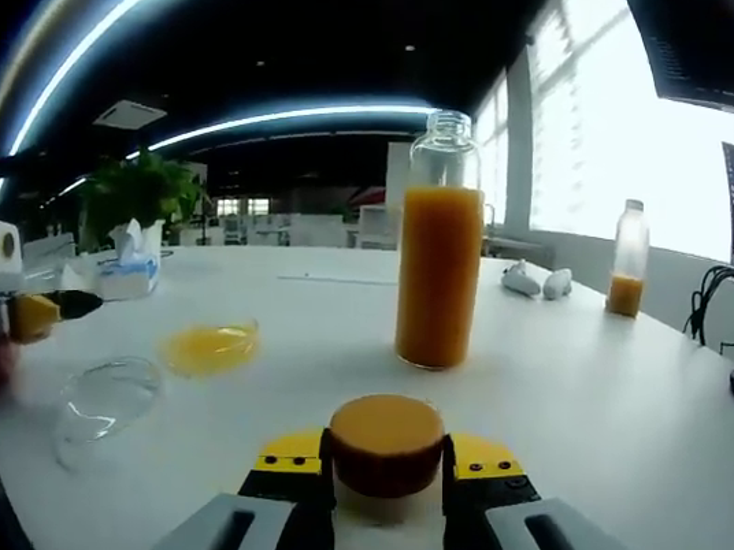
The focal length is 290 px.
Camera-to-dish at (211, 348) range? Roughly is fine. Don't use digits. Two hundred thirty-seven millimetres
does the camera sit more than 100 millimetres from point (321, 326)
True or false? True
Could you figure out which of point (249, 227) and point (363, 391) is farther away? Point (249, 227)
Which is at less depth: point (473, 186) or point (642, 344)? Point (473, 186)
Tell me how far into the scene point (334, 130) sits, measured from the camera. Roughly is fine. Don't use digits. Four thousand six hundred twenty-five millimetres
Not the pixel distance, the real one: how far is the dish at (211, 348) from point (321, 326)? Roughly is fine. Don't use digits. One hundred twenty-one millimetres
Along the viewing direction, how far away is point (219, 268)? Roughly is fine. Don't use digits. Six hundred thirty-one millimetres
